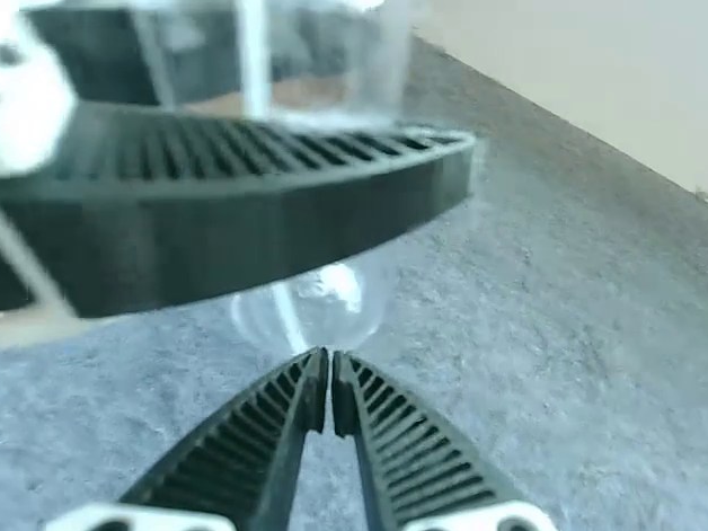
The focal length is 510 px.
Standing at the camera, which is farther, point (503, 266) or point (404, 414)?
point (503, 266)

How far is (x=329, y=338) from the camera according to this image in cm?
27.6

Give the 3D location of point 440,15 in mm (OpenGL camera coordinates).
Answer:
(82, 236, -480)

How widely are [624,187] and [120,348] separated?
38.5cm

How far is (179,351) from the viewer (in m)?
0.257

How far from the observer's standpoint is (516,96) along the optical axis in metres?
0.469

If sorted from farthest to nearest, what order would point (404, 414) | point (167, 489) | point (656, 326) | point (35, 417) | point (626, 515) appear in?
point (656, 326), point (626, 515), point (35, 417), point (404, 414), point (167, 489)

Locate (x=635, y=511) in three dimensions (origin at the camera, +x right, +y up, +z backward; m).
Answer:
(0.139, -0.121, -0.248)

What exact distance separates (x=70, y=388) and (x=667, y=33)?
0.454 metres

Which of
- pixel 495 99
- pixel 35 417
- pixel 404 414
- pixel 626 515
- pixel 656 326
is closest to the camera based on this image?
pixel 404 414

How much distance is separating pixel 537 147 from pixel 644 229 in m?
0.106

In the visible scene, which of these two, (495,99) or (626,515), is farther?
(495,99)

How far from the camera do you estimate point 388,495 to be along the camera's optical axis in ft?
0.270

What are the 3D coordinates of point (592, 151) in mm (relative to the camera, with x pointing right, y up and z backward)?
(205, 98, -435)

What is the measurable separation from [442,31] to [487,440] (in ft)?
1.276

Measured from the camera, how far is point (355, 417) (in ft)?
0.352

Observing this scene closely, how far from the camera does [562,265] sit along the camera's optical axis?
0.344 meters

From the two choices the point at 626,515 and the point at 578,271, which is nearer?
the point at 626,515

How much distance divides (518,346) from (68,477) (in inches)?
9.17

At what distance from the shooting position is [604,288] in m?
0.338

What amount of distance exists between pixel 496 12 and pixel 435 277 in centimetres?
27.5

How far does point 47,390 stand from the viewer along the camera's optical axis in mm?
233

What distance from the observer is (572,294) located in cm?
32.9
